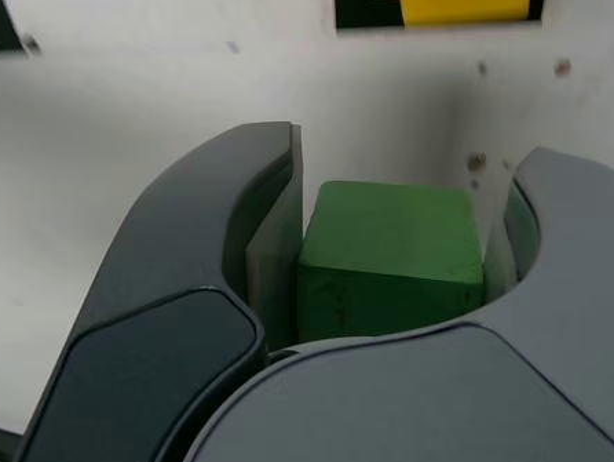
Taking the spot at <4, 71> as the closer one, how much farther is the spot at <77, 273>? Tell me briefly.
It's 9.4 cm farther away.
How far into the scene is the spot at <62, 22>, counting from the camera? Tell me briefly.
That's 26.5 cm.
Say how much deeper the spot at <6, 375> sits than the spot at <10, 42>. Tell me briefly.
Estimated 19.5 cm.
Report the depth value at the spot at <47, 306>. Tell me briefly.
Somewhere near 40.5 cm.
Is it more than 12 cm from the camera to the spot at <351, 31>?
yes
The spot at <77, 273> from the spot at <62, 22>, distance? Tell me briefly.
Approximately 18.2 cm.
